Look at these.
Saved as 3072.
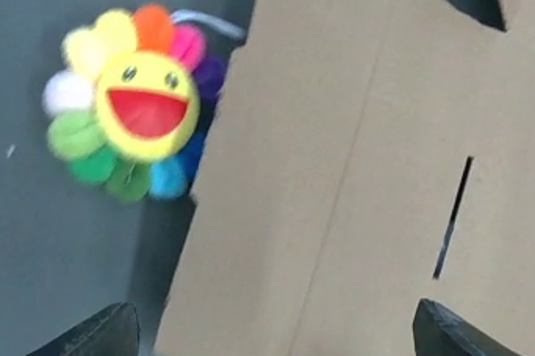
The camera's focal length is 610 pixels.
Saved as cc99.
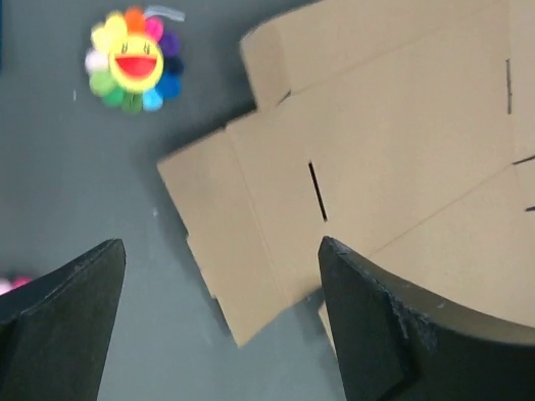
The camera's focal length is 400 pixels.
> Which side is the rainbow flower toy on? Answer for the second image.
Left.
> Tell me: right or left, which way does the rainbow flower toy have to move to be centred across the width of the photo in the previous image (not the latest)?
Right.
